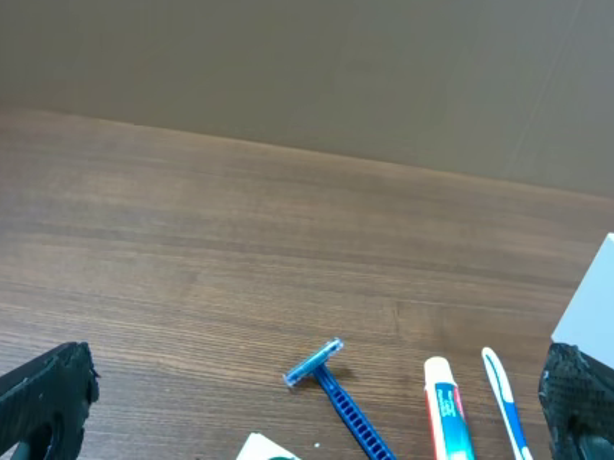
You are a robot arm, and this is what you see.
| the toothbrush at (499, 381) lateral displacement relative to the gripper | Right 12.0 cm |
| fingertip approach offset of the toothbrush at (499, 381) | 15.6 cm |
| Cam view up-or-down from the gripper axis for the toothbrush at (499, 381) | Down |
